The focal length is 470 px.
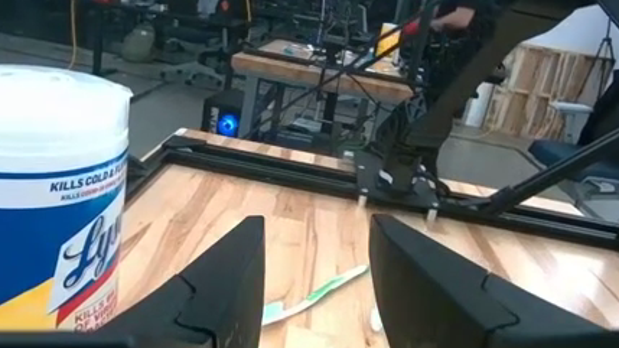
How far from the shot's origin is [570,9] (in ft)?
1.536

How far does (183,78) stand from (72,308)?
4.766m

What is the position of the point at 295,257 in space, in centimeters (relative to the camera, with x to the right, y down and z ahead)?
(-1.8, 9.7, 55.4)

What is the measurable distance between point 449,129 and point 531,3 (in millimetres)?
222

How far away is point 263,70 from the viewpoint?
1976 mm

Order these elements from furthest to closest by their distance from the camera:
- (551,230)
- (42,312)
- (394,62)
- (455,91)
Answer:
(394,62) → (551,230) → (455,91) → (42,312)

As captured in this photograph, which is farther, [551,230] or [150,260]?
[551,230]

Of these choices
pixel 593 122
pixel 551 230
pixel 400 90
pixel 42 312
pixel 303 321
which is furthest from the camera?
pixel 593 122

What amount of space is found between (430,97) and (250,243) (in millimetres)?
592

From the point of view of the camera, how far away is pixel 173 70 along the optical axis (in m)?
4.738

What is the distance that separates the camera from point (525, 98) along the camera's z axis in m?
5.038

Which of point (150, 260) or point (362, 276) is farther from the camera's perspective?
point (362, 276)

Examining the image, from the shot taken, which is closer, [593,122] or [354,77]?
[354,77]

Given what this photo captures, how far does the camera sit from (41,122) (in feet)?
0.722

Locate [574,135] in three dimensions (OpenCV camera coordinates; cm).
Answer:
(170.7, -25.5, 310.1)

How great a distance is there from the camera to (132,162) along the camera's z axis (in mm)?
634

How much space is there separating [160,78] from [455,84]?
4.617 m

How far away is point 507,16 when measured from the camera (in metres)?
0.491

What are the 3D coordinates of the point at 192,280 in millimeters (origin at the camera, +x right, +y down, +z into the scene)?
(-18, 16, 72)

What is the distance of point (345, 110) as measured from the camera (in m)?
3.499

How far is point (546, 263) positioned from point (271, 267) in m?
0.390

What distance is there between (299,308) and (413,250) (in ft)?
1.304

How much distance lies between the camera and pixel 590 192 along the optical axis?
2608mm
